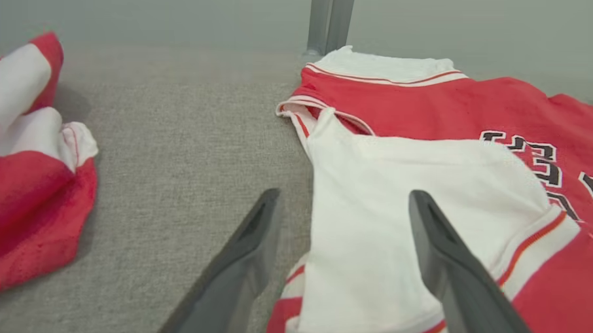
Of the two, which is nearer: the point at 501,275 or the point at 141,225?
the point at 501,275

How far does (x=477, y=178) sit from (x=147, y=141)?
0.186 meters

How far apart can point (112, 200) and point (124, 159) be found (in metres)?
0.029

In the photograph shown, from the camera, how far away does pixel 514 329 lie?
5.5 centimetres

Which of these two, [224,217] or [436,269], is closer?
[436,269]

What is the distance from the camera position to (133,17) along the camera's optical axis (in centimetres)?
55.0

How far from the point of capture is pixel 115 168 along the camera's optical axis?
18.1 cm

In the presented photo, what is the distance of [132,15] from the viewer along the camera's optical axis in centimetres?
54.7

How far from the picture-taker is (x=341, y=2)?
1.878 feet

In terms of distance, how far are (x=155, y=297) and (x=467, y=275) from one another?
0.120m

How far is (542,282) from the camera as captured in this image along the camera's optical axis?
0.429ft

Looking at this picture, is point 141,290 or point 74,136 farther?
point 74,136

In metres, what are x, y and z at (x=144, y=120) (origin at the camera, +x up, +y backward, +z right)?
(0.028, -0.213, -0.094)

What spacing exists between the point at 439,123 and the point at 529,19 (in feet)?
2.030

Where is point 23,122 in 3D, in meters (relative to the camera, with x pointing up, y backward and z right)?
(0.021, -0.166, -0.131)

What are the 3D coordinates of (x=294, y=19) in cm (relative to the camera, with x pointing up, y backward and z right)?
(26.0, -58.1, -0.1)

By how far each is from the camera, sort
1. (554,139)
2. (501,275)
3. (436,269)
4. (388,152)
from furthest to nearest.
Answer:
(554,139) > (388,152) > (501,275) > (436,269)

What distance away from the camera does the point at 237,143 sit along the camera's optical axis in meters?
0.204

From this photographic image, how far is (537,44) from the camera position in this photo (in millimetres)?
665

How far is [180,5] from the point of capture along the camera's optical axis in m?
0.545

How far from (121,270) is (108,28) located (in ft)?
1.783

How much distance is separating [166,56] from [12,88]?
5.52 inches

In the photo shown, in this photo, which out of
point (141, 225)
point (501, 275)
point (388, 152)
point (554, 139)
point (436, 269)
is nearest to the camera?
point (436, 269)
